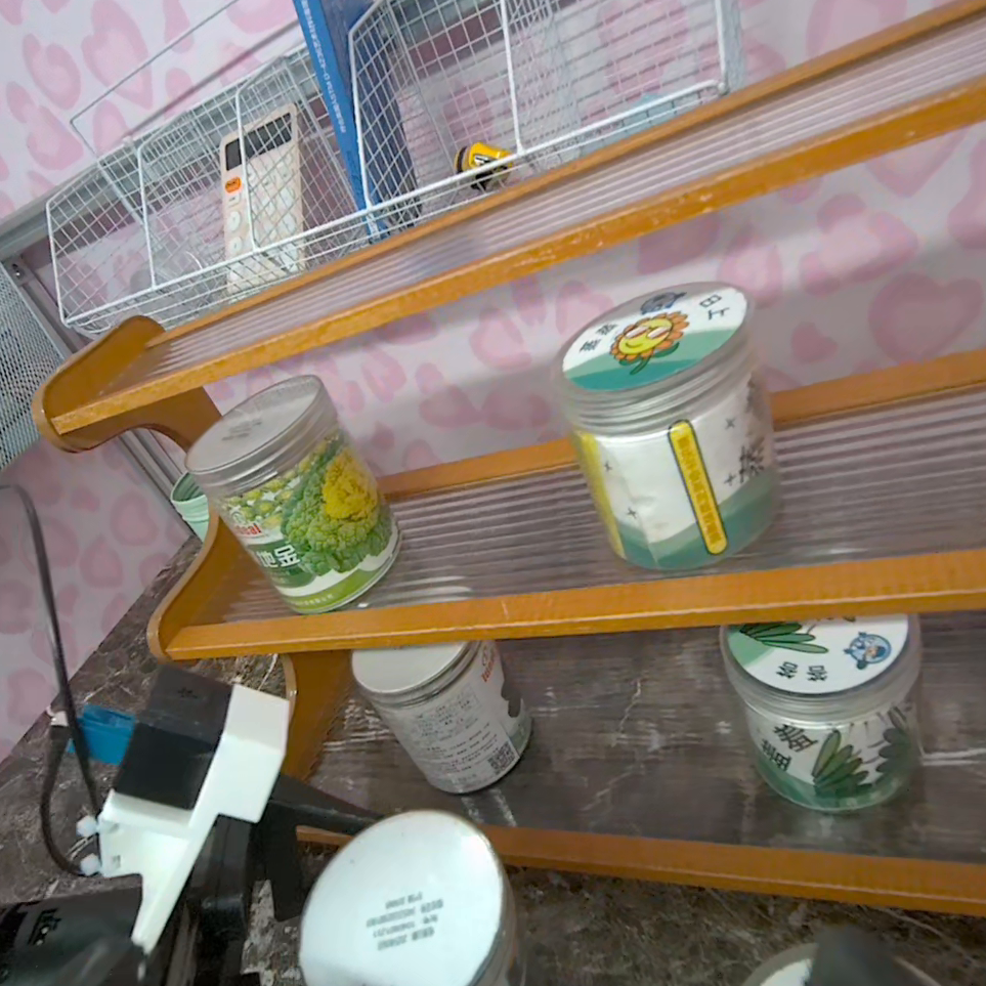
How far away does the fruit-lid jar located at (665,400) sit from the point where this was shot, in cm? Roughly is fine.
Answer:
26 cm
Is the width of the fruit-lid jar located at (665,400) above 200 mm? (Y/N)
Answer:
N
